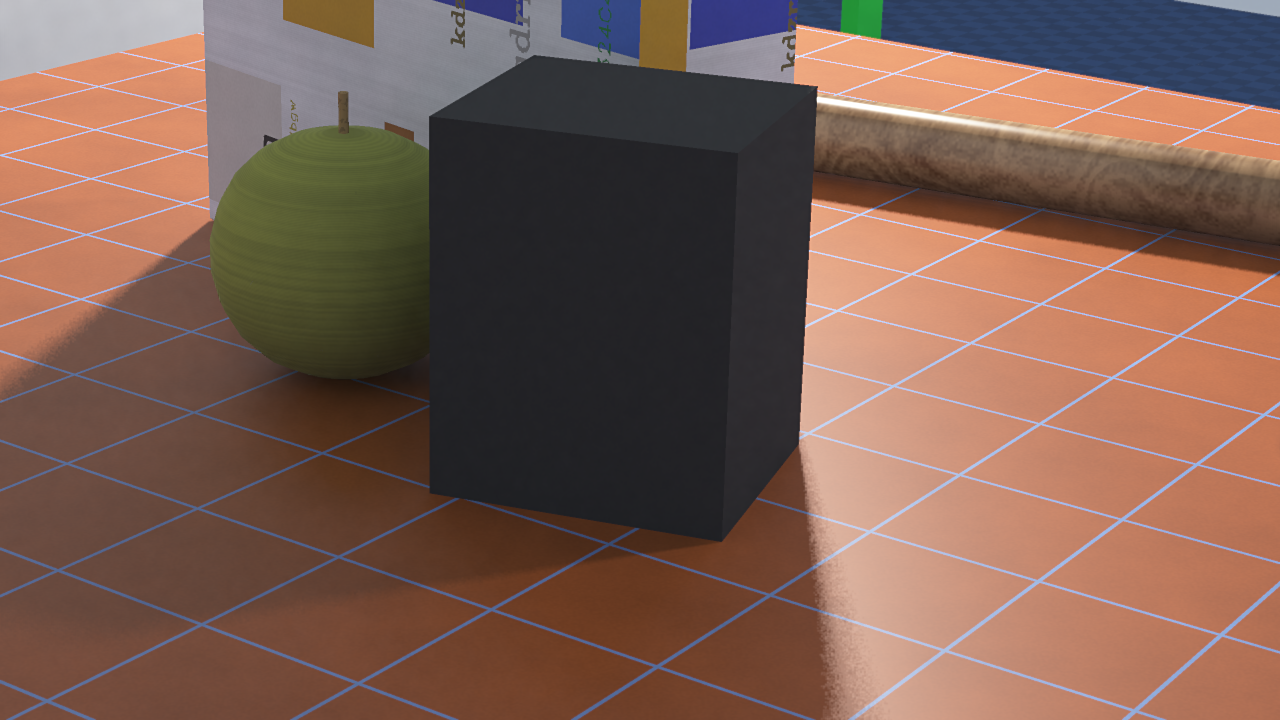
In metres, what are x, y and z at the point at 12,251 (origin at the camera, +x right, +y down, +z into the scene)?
(-0.179, -0.031, 0.733)

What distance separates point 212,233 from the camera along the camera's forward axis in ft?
2.08

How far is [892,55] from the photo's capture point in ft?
3.24

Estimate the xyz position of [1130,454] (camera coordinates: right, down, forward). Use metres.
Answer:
(0.116, 0.022, 0.612)

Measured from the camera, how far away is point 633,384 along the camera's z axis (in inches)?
21.77

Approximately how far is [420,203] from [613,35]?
0.06 meters

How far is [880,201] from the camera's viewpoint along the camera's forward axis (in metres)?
0.80

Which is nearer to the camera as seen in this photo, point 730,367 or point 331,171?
point 730,367

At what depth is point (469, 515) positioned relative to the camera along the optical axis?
0.57 meters

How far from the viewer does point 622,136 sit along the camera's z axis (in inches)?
21.16

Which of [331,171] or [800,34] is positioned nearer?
[331,171]

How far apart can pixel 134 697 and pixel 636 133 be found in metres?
0.16

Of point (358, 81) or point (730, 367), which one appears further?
point (358, 81)

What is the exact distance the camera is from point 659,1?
60.8 cm

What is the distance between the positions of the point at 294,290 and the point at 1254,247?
30.9 centimetres

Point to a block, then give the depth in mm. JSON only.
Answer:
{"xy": [618, 291], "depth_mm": 547}

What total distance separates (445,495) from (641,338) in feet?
0.21

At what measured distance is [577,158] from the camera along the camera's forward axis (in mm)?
540
